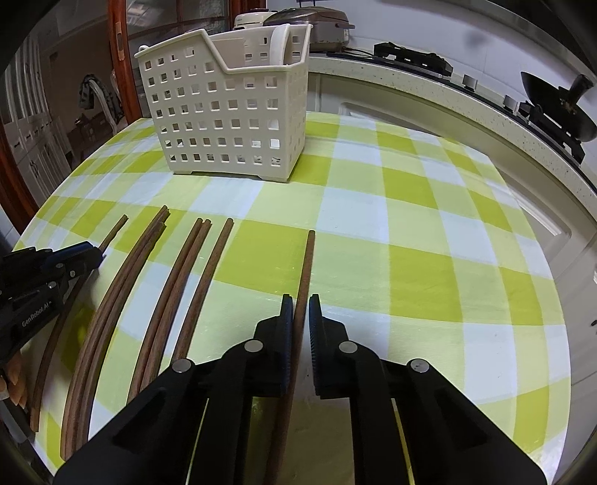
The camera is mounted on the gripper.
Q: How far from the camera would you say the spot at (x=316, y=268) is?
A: About 6.0 inches
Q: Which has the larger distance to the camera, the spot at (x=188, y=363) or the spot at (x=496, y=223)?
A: The spot at (x=496, y=223)
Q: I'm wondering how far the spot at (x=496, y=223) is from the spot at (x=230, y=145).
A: About 11.4 inches
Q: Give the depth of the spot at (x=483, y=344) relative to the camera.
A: About 4.3 inches
